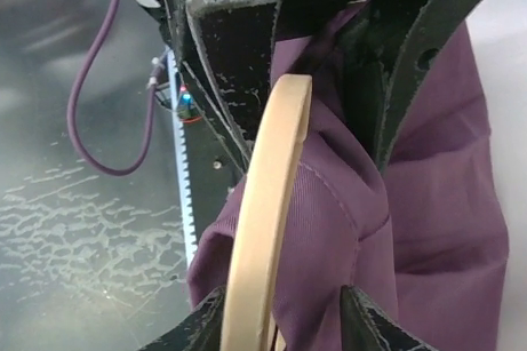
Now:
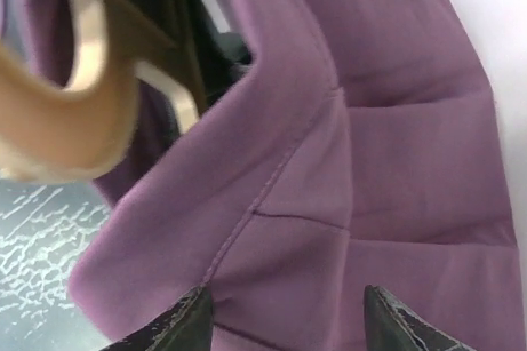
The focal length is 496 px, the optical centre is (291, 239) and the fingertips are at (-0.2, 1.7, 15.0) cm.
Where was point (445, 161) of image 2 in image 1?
[453, 313]
